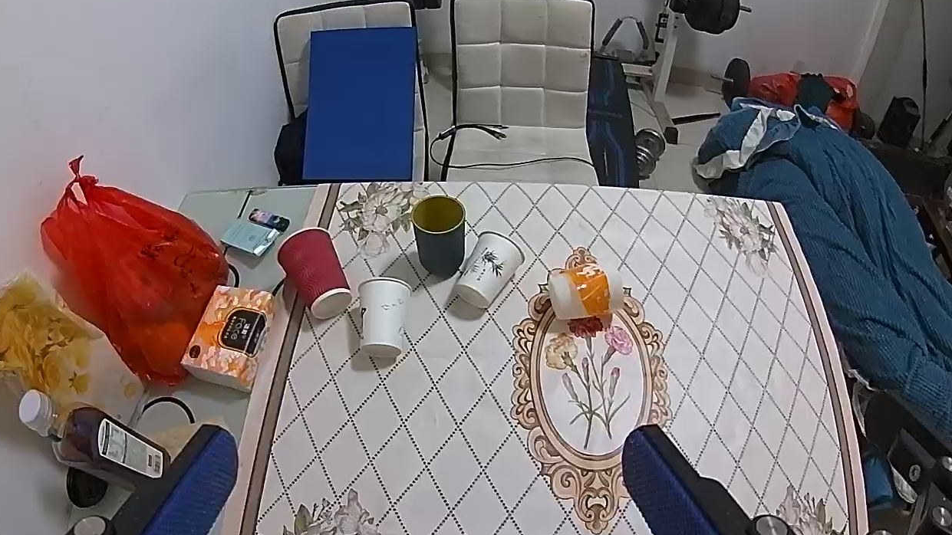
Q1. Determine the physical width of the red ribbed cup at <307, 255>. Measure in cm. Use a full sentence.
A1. The width across the red ribbed cup at <307, 255> works out to 7.0 cm.

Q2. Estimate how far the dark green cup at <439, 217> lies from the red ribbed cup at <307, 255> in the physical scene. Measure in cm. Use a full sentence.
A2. As the crow flies, the red ribbed cup at <307, 255> to the dark green cup at <439, 217> is 18.8 cm.

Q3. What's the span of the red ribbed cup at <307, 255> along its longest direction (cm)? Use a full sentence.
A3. The maximum extent of the red ribbed cup at <307, 255> is roughly 12.8 cm.

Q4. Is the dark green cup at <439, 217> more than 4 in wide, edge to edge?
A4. No

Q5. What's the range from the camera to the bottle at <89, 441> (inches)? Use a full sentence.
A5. The bottle at <89, 441> appears at a camera distance of 15.5 in.

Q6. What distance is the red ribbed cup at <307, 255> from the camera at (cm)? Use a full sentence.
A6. The red ribbed cup at <307, 255> sits 62.5 cm from the camera.

